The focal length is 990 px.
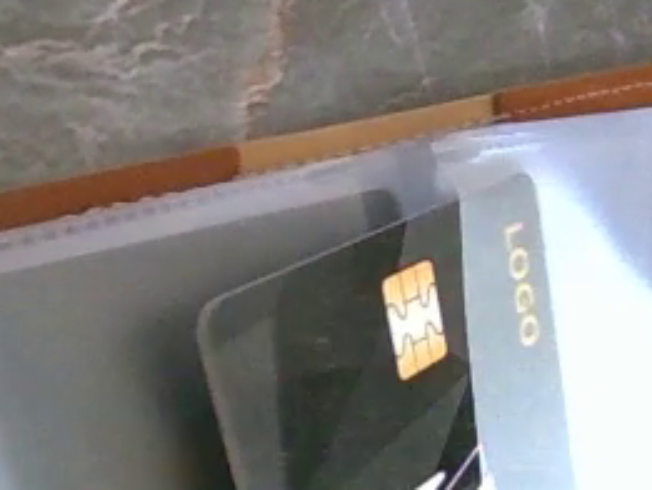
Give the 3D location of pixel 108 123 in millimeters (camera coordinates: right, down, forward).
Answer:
(-22, -12, 103)

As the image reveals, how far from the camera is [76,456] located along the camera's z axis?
86mm

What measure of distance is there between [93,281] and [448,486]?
46mm

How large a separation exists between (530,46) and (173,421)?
86 millimetres

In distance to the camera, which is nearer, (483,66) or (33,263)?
(33,263)

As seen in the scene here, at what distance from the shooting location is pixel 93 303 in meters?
0.089

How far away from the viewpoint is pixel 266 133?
0.380ft

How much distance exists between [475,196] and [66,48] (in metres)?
0.047

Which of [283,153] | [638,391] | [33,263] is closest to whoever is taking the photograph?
[33,263]

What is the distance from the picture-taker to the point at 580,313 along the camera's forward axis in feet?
0.429

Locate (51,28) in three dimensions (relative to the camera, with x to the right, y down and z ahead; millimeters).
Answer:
(-27, -21, 100)

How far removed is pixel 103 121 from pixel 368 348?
0.116ft

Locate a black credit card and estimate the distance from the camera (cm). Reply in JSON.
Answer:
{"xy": [358, 458], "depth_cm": 9.7}

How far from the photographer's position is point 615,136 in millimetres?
142

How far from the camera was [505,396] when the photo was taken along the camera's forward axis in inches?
4.56

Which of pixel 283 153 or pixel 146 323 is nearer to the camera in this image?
pixel 146 323

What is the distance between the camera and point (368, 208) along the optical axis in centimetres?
10.6

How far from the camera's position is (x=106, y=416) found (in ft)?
0.289
